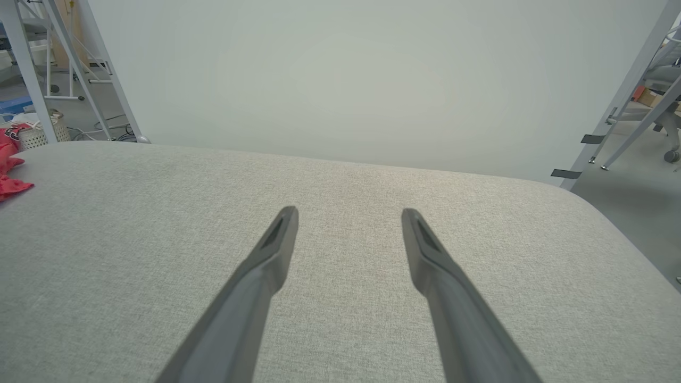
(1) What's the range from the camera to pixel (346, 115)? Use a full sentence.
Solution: The distance between the lens and pixel (346, 115) is 0.631 meters.
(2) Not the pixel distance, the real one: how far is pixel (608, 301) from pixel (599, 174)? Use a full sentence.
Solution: The distance from pixel (608, 301) to pixel (599, 174) is 1.554 meters.
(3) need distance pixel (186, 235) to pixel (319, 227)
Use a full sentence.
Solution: The estimated distance from pixel (319, 227) to pixel (186, 235) is 0.149 meters.
